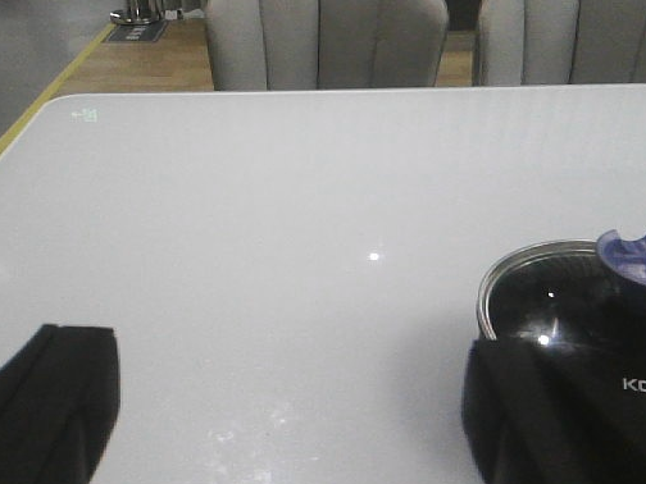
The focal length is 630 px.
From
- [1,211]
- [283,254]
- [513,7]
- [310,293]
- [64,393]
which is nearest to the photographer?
[64,393]

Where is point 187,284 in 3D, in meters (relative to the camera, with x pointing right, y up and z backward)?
(-0.116, -0.037, -0.535)

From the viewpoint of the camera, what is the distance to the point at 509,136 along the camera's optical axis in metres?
0.773

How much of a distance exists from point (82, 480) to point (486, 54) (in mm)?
1221

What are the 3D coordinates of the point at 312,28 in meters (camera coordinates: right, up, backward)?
(-0.022, 0.436, -1.278)

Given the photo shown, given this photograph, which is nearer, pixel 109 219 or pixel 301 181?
pixel 109 219

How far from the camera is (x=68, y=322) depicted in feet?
1.624

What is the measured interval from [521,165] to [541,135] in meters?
0.090

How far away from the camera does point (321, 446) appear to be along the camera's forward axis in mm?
406

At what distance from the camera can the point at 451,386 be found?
44.3 centimetres

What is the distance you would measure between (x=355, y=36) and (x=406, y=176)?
2.211ft

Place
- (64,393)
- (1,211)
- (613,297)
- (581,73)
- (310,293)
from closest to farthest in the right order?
(64,393) < (613,297) < (310,293) < (1,211) < (581,73)

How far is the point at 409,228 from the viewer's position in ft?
1.995

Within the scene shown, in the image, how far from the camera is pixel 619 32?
4.151 feet

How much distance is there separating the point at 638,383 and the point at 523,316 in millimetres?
69

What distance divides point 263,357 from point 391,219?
0.718 ft

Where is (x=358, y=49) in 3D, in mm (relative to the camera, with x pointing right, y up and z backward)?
(72, 394, -1280)

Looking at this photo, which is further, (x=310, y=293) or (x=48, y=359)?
(x=310, y=293)

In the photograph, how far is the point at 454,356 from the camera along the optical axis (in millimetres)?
465

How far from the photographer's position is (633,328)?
34.3 cm

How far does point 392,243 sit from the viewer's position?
586 millimetres

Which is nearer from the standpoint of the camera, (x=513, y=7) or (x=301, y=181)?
(x=301, y=181)

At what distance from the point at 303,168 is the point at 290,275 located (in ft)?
0.638
